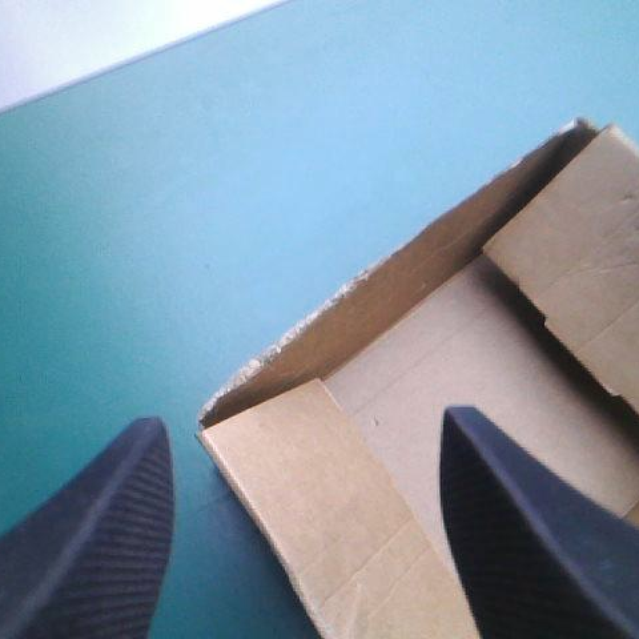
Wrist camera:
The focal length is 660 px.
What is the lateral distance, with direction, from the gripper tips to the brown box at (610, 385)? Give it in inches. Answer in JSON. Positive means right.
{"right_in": 7.1}

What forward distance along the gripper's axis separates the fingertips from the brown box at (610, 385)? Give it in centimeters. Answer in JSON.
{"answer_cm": 23.7}

